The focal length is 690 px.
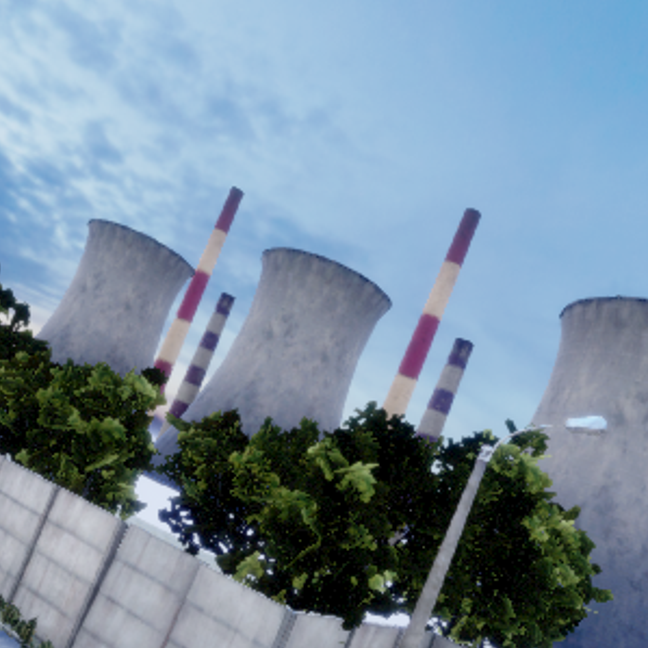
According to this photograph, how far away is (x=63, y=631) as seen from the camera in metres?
16.0

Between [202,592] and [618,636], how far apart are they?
72407 millimetres

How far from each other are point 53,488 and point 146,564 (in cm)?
399

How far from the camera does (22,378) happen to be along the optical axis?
23181 millimetres

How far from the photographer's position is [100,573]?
16.1 metres

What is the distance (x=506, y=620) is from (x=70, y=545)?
14641mm

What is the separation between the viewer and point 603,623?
72.5 m

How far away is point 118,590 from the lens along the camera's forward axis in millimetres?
15895

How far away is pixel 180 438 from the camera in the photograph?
2006 cm

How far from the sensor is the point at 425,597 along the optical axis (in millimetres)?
16298

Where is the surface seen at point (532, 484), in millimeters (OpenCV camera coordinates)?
(7573, 6092, 25351)

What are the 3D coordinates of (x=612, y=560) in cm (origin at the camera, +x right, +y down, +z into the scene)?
(3222, 2707, 7674)

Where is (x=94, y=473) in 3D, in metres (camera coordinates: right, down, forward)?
(-7.49, 4.98, 21.56)

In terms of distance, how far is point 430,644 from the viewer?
20.0m

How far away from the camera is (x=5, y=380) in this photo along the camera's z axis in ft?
71.9
